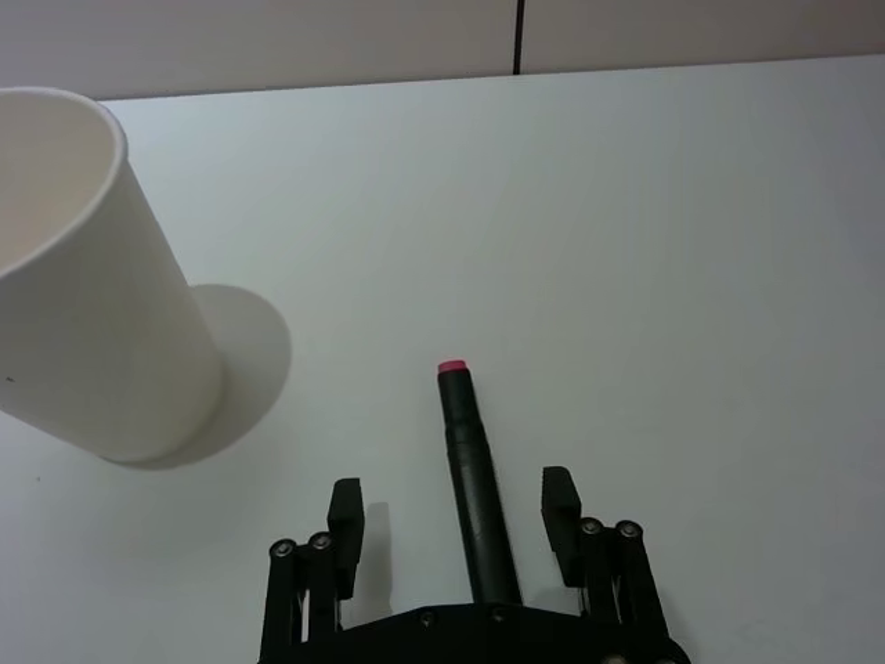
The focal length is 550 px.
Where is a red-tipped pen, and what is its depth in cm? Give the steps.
Location: (468, 462)
Edges: (453, 489), (495, 480)
Span in pixels = sqrt((495 - 453)**2 + (489 - 480)**2) = 43 px
True span ~ 1.6 cm
Depth = focal length * true span / span in pixels = 550 * 1.6 / 43 = 20.5 cm
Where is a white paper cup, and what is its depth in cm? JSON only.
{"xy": [85, 278], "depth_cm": 14.0}
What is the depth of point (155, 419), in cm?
19.9
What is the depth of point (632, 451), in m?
0.222
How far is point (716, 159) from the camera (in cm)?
30.9
